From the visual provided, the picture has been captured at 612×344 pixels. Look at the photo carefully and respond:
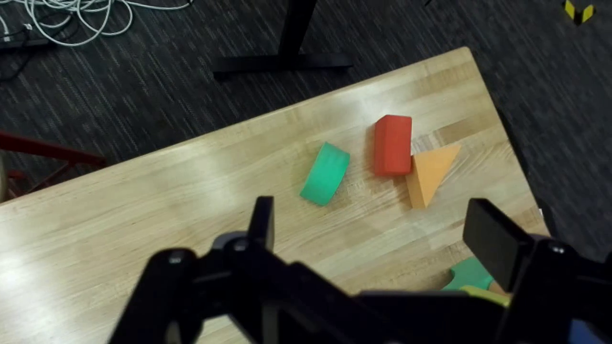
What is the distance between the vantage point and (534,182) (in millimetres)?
1820

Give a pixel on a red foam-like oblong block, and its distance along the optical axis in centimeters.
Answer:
(393,146), 45.4 centimeters

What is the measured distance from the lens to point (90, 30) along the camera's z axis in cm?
136.4

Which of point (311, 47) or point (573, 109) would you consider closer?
point (311, 47)

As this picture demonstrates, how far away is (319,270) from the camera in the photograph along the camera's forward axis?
1.511 feet

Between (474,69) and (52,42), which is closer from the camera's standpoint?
(474,69)

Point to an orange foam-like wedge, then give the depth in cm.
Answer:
[432, 169], 46.2 cm

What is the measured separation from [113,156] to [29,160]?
0.933 ft

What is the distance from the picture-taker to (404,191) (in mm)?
492

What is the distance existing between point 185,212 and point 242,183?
79 millimetres

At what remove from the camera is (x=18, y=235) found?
0.405m

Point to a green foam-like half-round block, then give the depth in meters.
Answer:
(326, 174), 0.436 meters

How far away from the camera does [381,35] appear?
163.3 cm

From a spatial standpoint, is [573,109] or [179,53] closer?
[179,53]

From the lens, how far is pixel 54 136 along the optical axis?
1326 mm

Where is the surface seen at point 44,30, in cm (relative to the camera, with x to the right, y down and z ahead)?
(-98.5, -53.5, 132.1)

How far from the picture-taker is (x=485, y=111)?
53.3 cm

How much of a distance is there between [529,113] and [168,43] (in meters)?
1.805

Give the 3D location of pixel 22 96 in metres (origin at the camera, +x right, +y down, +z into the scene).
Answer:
(-1.065, -0.283, 1.316)

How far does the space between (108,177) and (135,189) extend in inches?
1.36
